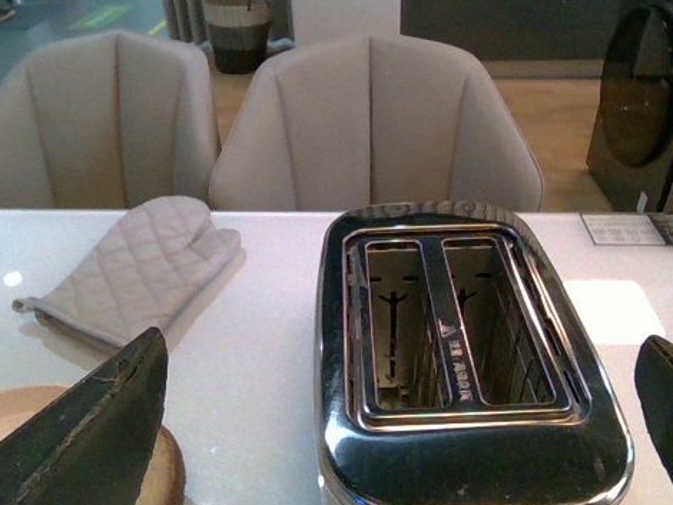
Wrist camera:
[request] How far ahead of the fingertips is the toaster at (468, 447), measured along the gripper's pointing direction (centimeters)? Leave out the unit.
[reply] 10.0
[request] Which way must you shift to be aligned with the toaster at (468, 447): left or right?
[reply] right
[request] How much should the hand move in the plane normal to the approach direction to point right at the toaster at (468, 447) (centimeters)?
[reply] 4.5 right / 15.1 down
